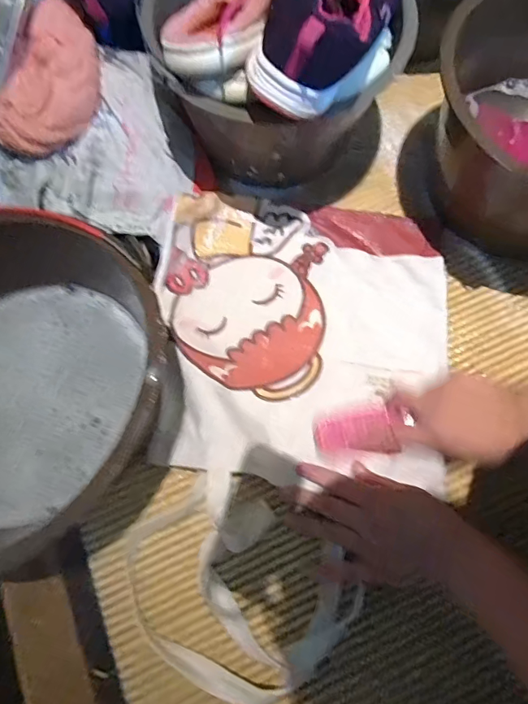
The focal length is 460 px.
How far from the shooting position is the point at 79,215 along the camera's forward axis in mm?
507

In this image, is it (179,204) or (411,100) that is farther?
(411,100)

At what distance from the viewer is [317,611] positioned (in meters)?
0.46

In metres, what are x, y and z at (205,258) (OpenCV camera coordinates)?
(-0.071, -0.115, 0.544)

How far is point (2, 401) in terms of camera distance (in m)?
0.43

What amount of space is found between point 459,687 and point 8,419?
0.48m

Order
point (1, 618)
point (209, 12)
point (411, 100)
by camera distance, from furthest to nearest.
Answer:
point (411, 100) > point (1, 618) > point (209, 12)

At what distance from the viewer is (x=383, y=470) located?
1.579 feet

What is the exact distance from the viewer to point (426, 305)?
20.80 inches

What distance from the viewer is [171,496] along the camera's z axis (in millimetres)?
484

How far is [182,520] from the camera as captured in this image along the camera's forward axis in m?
0.48

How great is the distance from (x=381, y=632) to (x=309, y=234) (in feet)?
1.37

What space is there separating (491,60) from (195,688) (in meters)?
0.79

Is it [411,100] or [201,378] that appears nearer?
[201,378]

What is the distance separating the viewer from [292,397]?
50.6 cm

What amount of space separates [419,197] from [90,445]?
48.7 cm

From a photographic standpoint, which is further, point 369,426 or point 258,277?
point 258,277

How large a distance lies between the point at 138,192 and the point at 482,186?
0.42 meters

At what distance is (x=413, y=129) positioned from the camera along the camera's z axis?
59.5cm

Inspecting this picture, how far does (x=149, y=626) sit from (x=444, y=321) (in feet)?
1.41

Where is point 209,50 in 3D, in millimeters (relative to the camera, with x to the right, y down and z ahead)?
(-46, -256, 365)

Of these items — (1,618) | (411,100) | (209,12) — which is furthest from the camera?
(411,100)

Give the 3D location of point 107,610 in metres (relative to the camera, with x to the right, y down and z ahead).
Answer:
(-0.149, 0.242, 0.456)
